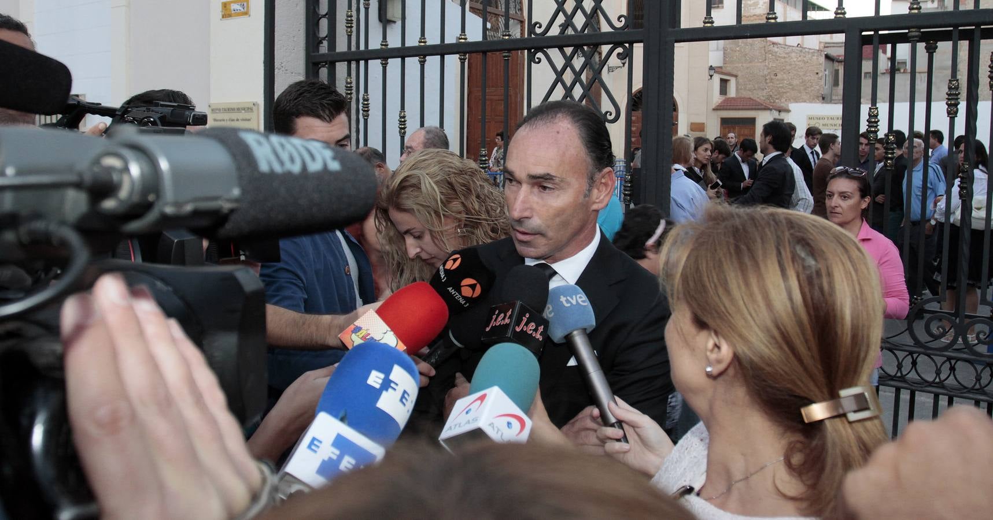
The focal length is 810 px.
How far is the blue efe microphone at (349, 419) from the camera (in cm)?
135.9
